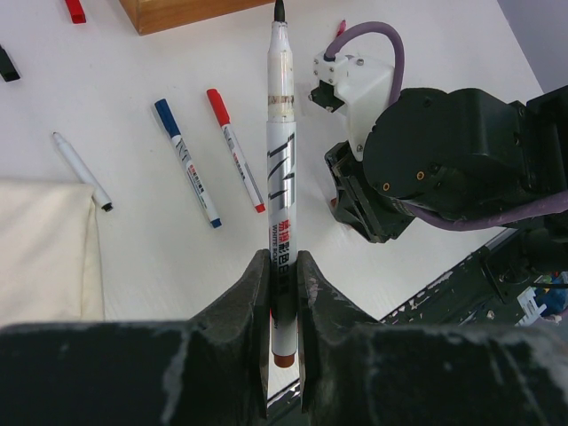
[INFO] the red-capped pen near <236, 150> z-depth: 14.2 inches
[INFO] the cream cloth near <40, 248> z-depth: 10.8 inches
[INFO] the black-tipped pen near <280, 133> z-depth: 4.2 inches
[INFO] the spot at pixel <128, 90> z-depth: 13.4 inches
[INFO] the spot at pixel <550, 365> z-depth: 1.2 inches
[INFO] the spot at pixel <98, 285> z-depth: 11.5 inches
